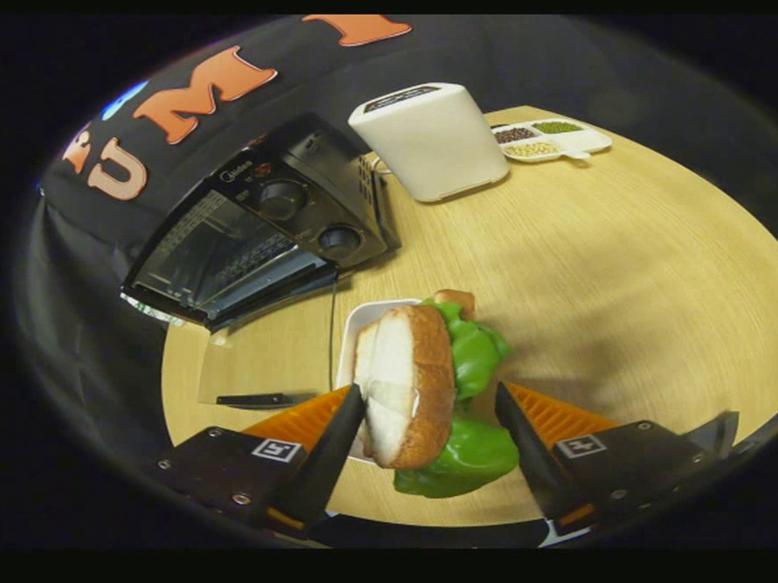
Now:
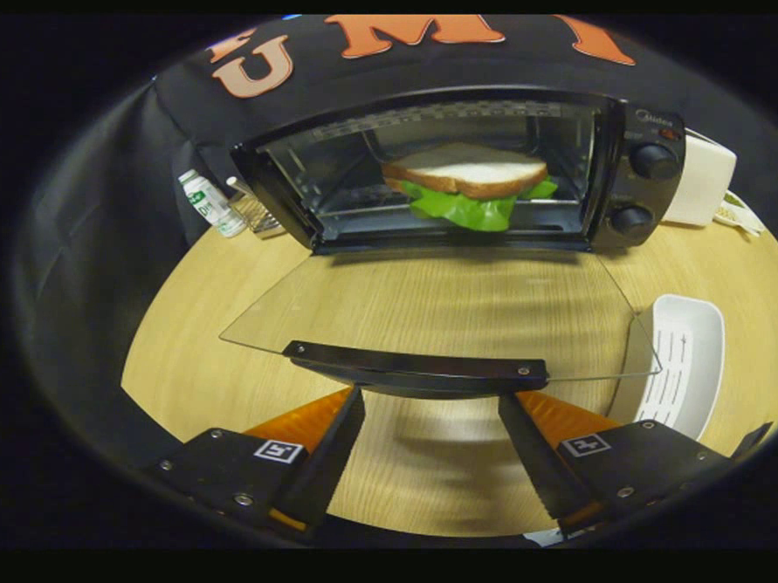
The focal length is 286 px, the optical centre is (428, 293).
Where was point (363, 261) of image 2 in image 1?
[244, 325]
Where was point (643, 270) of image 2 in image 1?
[408, 267]
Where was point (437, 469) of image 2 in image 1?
hidden
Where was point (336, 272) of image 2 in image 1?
[234, 338]
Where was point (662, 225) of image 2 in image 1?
[437, 198]
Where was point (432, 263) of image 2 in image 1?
[269, 315]
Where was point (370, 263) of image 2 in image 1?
[243, 326]
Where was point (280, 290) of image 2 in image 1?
[211, 360]
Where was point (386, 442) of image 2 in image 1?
hidden
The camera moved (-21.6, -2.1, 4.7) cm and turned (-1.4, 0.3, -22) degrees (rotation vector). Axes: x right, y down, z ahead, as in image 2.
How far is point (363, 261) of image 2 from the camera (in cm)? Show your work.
Same point in image 1: (244, 325)
Lens distortion: too large to triangulate
Estimated depth ≈ 32.2 cm
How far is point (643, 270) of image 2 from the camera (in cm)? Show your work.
Same point in image 1: (408, 267)
Lens distortion: too large to triangulate
Estimated depth ≈ 22.4 cm
